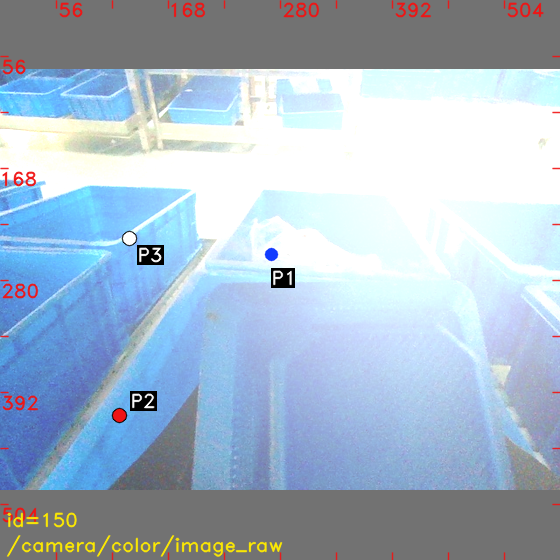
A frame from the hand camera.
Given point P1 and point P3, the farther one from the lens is point P1.
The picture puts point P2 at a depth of 276 mm.
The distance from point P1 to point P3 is 260 mm.
